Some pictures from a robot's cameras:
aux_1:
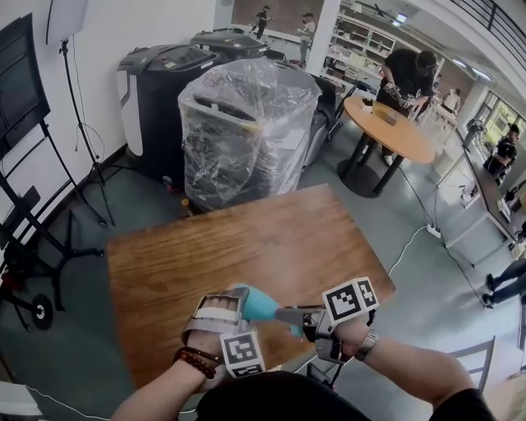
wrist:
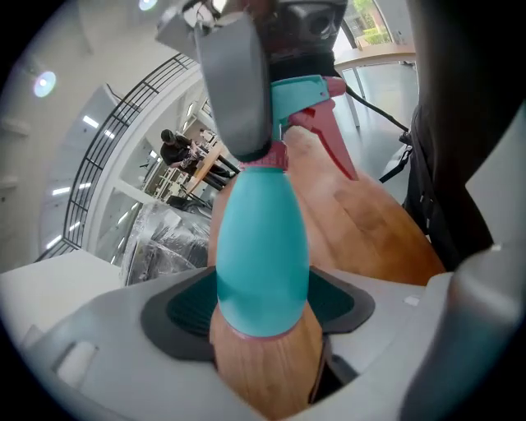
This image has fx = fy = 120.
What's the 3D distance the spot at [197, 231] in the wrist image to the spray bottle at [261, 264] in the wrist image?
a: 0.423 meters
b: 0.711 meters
b: 0.711 meters
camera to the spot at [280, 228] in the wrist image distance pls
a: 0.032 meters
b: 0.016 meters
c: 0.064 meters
c: 0.064 meters
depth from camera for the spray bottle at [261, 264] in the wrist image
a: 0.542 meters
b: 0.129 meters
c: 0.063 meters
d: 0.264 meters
c: 0.063 meters
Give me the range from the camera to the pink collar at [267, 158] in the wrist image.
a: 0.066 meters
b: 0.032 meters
a: 0.066 meters
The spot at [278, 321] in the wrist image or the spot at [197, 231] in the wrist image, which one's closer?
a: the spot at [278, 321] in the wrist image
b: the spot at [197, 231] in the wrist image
a: the spot at [278, 321] in the wrist image
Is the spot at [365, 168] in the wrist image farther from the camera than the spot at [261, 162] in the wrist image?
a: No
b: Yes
b: Yes
